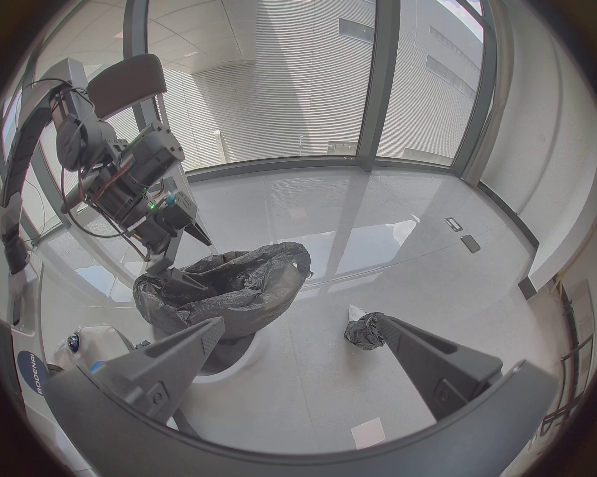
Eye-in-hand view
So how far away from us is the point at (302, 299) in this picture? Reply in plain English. I'd say 47 cm.
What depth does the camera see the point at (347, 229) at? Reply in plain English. 68 cm from the camera.
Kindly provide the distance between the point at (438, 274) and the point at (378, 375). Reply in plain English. My estimate is 46 cm.
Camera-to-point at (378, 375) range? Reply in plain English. 31 cm from the camera.
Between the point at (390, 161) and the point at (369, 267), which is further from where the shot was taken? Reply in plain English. That would be the point at (390, 161).
